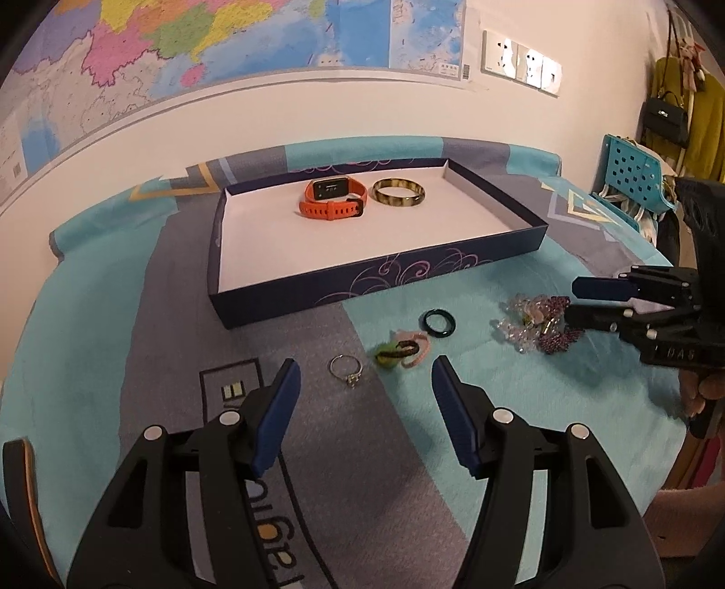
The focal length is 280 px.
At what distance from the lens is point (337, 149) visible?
360 mm

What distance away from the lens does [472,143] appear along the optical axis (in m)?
0.425

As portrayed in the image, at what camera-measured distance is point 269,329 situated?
0.564 feet

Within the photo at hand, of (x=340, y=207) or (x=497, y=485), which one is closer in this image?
(x=497, y=485)

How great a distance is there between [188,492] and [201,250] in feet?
0.692

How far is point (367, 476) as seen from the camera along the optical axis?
0.362ft

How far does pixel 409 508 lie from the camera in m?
0.098

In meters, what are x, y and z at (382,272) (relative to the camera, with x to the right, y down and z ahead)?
(0.012, -0.013, 0.187)

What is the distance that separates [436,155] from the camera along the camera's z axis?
41.4cm

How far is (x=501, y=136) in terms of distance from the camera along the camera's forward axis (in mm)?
446

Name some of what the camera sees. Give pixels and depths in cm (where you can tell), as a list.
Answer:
- bangle (399, 193)
- dark ring (438, 323)
- watch (334, 200)
- cloth-covered desk (113, 326)
- silver ring (347, 369)
- tray (376, 283): 19.3 cm

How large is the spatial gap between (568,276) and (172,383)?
33.7 centimetres

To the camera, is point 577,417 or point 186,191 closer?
point 577,417

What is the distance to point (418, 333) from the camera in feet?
0.537

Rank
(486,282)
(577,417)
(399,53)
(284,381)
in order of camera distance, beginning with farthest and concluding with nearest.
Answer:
(399,53), (486,282), (577,417), (284,381)

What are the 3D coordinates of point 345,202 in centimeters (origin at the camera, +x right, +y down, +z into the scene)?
(-1.8, -8.6, 25.7)

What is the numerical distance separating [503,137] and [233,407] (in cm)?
60.4

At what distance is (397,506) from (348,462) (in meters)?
0.033
